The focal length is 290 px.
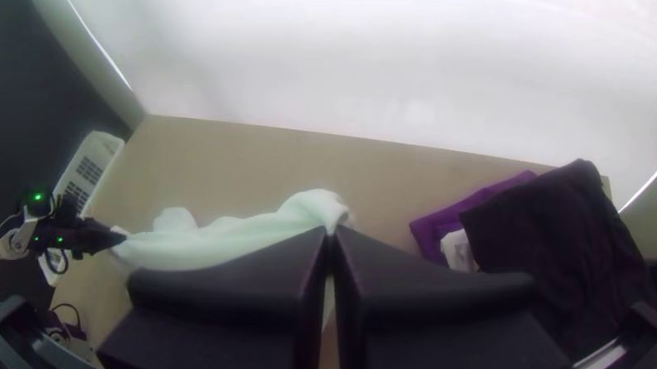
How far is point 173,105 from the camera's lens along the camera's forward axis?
0.941 meters

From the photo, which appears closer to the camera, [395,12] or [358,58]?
[395,12]

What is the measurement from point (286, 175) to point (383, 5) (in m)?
0.341

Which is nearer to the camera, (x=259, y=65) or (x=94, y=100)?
(x=259, y=65)

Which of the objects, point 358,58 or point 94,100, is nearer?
point 358,58

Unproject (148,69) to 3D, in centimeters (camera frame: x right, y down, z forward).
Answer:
(-63.5, -38.6, 80.0)

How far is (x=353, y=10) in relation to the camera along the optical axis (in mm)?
413

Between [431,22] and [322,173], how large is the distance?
0.317 meters

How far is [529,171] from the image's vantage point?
0.374m

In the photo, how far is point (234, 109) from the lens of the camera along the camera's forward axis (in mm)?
803

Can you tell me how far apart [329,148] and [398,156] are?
0.413 feet

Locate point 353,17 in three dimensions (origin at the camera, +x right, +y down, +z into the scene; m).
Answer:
(0.041, -0.283, 0.425)

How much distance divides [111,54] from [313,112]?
0.903 m

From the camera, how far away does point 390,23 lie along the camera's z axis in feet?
1.358

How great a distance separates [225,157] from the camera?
1.897ft

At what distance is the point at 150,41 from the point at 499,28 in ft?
2.927

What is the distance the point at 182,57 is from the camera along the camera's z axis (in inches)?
26.61

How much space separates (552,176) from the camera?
0.234 m

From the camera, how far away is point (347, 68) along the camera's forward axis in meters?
0.532

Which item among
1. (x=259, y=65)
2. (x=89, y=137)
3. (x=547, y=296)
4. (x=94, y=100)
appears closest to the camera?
(x=547, y=296)

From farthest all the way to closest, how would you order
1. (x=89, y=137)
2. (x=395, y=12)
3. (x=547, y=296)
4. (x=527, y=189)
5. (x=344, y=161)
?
(x=89, y=137), (x=344, y=161), (x=395, y=12), (x=527, y=189), (x=547, y=296)

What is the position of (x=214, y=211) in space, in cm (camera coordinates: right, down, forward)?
(-21.4, 5.5, 51.1)

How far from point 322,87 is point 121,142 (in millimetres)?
669
